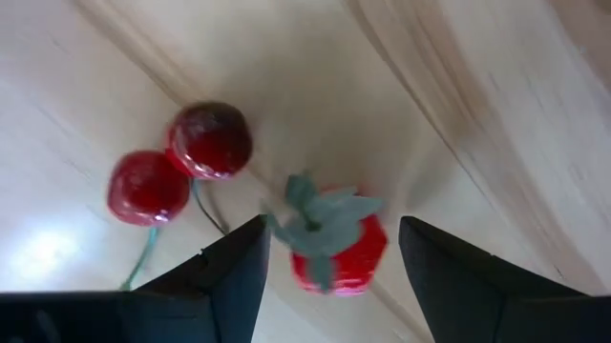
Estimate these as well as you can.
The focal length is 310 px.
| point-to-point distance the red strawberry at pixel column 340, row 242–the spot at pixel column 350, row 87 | 5cm |
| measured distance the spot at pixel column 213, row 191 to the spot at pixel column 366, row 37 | 7cm |
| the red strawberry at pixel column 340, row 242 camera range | 11cm |
